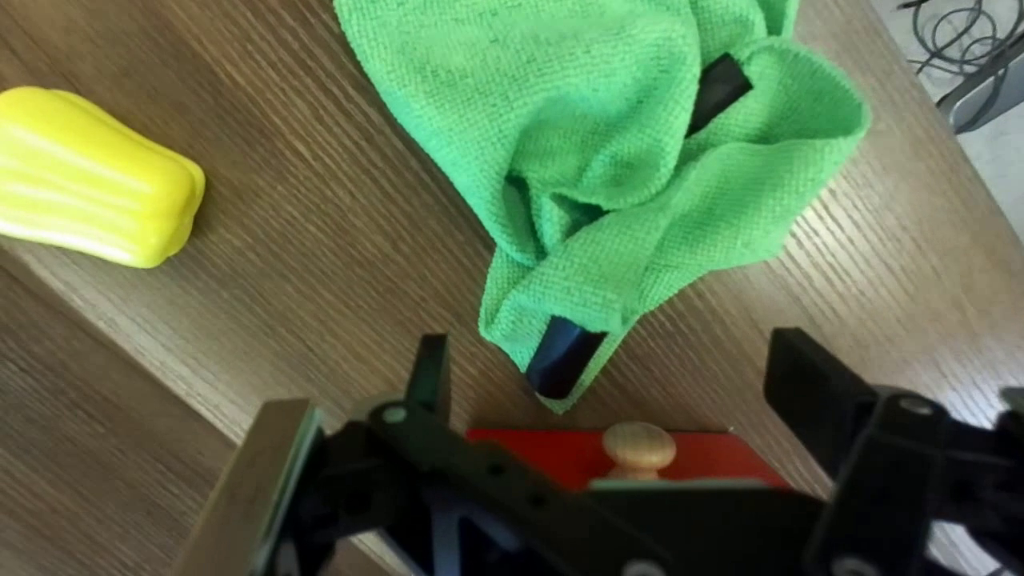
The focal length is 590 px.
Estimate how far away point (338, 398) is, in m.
0.244
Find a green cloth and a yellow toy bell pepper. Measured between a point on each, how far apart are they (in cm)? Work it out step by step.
Green cloth: pixel (538, 89), depth ≈ 18.1 cm
Yellow toy bell pepper: pixel (101, 193), depth ≈ 18.4 cm
Offset in the image plane ≈ 14.1 cm
Depth offset = 18.4 - 18.1 = 0.3 cm
Total distance = √(offset in the image plane² + depth offset²) = √(14.1² + 0.3²) = 14.1 cm
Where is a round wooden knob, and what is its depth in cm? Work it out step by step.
Pixel: (638, 442)
Opposite edges: (605, 450), (675, 450)
Apparent size = 675 - 605 = 70 px
Physical size ≈ 2.3 cm
Distance = focal length · physical size / apparent size = 590 · 2.3 / 70 = 19.4 cm
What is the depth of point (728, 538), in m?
0.085
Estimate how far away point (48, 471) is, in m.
0.248
